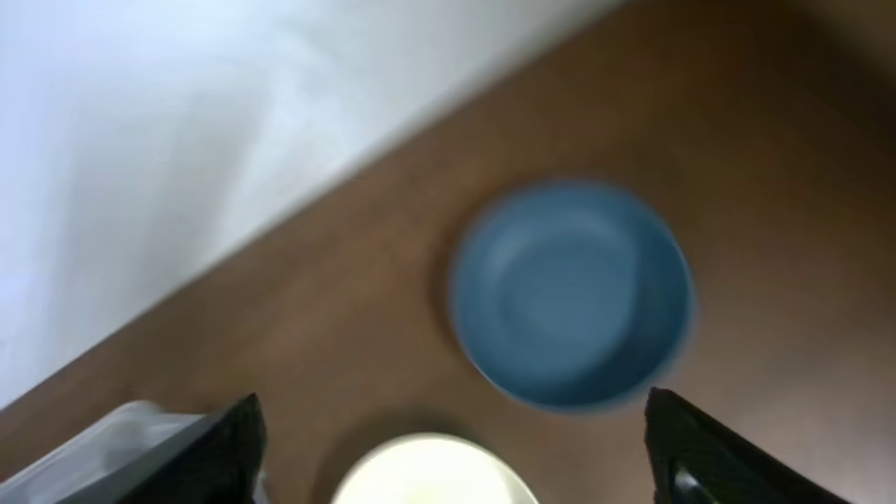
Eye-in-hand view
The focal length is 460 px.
Looking at this image, is the blue bowl seen at (573, 296) placed to the right or the left of the cream bowl seen at (436, 473)?
Answer: right
Up or down in the image: which way must the cream bowl seen at (436, 473) move to reach the blue bowl seen at (573, 296)?
Answer: up
